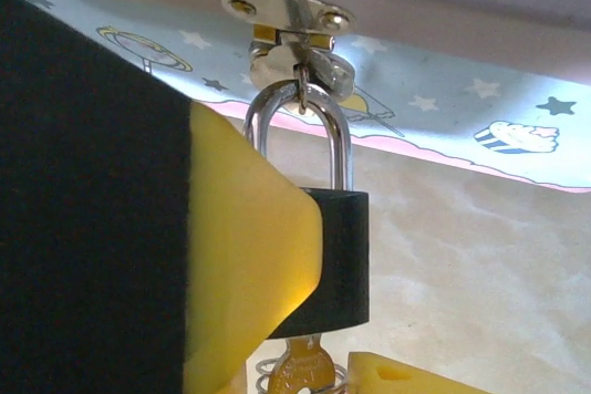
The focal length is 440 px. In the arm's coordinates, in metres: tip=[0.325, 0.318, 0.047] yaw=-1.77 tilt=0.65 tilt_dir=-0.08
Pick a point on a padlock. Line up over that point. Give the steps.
Padlock: at (337, 304)
Going straight down, the gripper lands at: (297, 373)
Offset right in the picture ≈ 0.008 m
Offset up in the picture ≈ 0.015 m
Picture right, in the arm's axes = (cos(yaw), sin(yaw)) = (cos(-1.77), sin(-1.77)) = (-0.198, -0.980)
Picture up, in the arm's axes = (-sin(yaw), cos(yaw)) = (0.980, -0.198)
Move = offset right * picture right + offset up * picture up = 0.008 * (-0.198, -0.980) + 0.015 * (0.980, -0.198) = (0.013, -0.011) m
Target = tip + move = (0.325, 0.318) + (0.013, -0.011) = (0.338, 0.307) m
Length of the move = sqrt(0.013^2 + (-0.011)^2) = 0.017 m
Already lined up (within 0.02 m)? 0.017 < 0.02, so yes
